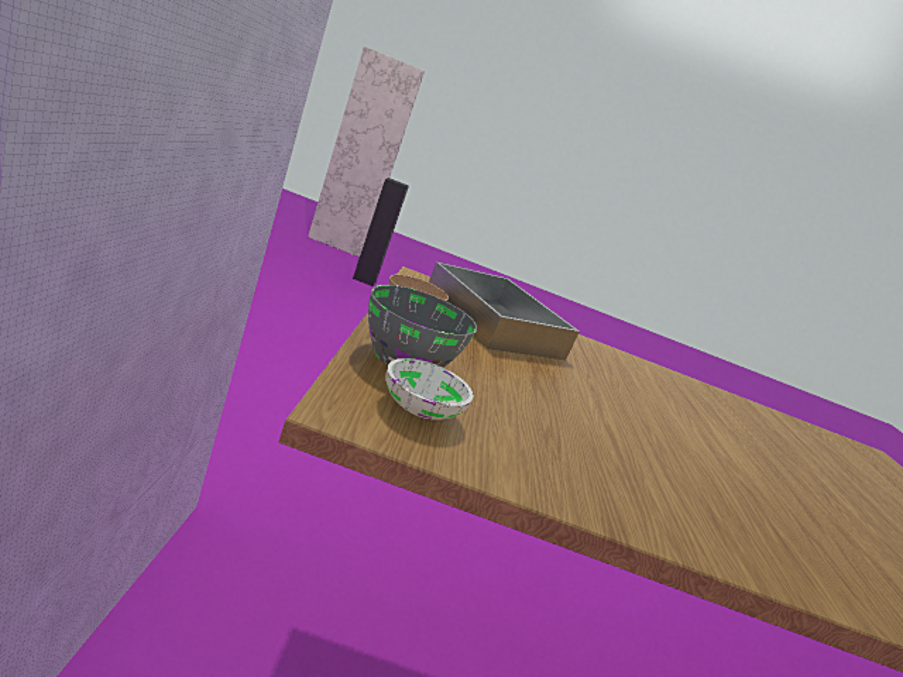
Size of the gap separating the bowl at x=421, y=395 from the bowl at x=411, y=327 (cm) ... 1.3
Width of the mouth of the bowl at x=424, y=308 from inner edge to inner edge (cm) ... 14.7
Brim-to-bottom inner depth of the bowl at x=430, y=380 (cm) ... 3.6
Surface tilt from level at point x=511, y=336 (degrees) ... 90
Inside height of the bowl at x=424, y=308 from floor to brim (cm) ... 7.2
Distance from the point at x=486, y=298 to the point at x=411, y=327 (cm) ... 54.7
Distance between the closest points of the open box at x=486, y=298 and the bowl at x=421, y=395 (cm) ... 25.8
